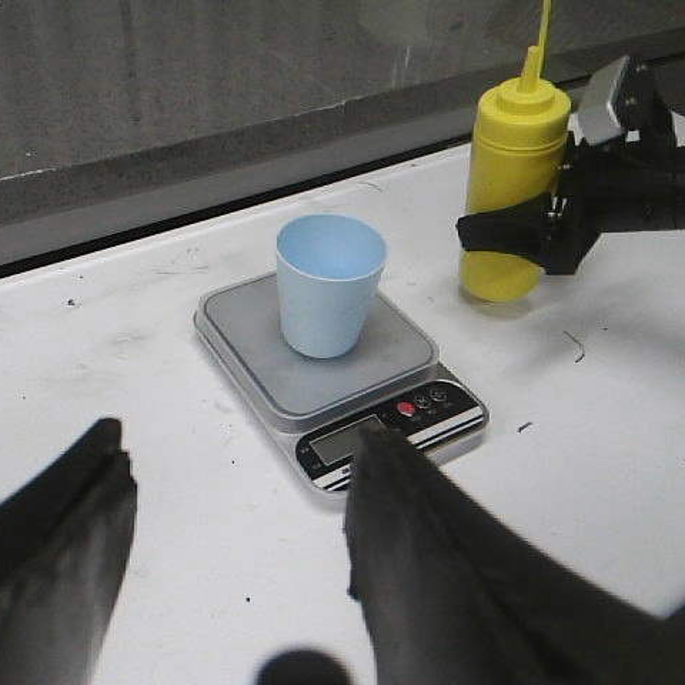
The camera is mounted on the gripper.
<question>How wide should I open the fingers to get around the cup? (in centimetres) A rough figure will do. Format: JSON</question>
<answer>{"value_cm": 7}</answer>
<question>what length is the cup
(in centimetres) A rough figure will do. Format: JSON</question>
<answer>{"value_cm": 10}</answer>
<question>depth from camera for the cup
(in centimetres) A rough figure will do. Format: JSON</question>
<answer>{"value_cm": 51}</answer>
